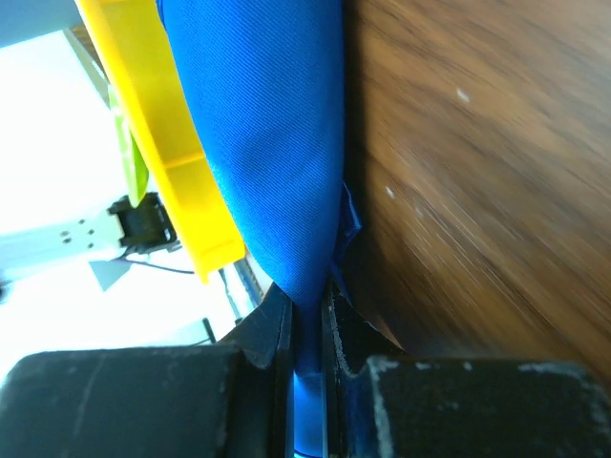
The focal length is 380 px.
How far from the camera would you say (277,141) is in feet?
0.299

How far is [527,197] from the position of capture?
6.2 cm

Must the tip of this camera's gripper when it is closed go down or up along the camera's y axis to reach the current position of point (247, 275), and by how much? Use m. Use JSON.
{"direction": "down", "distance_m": 0.037}

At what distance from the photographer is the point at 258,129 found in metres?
0.089

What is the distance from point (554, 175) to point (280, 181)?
0.060 m

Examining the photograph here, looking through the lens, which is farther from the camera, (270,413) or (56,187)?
(56,187)

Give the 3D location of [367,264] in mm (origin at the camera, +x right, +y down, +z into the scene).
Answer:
(19, 11, 135)

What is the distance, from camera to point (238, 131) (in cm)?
8.9

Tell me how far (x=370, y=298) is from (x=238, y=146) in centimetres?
8.0

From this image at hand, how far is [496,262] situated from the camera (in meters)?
0.074

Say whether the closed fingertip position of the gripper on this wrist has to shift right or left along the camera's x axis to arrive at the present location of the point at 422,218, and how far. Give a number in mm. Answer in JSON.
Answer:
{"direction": "right", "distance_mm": 28}

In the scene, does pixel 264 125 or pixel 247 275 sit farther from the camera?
pixel 247 275

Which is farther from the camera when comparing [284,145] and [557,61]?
[284,145]

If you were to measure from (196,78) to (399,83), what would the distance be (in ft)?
0.152

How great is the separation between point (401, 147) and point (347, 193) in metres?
0.032

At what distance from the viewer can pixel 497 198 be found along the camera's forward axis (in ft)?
0.223

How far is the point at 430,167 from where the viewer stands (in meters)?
0.083

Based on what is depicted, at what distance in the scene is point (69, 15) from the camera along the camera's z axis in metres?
0.238

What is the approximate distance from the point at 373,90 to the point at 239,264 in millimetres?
516

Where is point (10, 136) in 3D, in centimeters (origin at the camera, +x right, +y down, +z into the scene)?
(-92.8, -30.2, 113.9)

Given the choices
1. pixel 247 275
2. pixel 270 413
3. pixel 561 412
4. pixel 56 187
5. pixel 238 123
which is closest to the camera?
pixel 561 412

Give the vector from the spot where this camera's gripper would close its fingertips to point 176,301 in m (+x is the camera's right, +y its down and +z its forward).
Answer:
(-0.608, 0.280, 1.516)

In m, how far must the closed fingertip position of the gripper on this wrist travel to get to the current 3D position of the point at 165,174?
0.205

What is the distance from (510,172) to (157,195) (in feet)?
1.910

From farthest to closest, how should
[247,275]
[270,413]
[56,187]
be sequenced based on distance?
[56,187]
[247,275]
[270,413]

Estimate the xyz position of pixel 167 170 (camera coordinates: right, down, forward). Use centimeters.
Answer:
(-11.8, -5.2, 30.3)

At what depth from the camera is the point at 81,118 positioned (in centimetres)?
118.9
